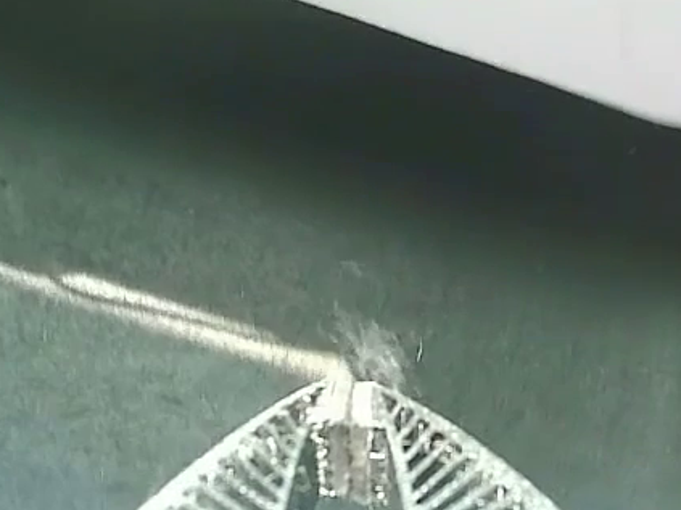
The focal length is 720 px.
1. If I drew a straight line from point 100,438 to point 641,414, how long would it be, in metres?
0.228 m
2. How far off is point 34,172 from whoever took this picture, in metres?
0.336 m
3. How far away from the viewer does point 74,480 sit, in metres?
0.290 m
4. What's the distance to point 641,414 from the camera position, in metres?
0.309 m
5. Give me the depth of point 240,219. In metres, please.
0.334 m
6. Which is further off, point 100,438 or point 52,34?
Point 52,34
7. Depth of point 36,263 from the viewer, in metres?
0.321 m
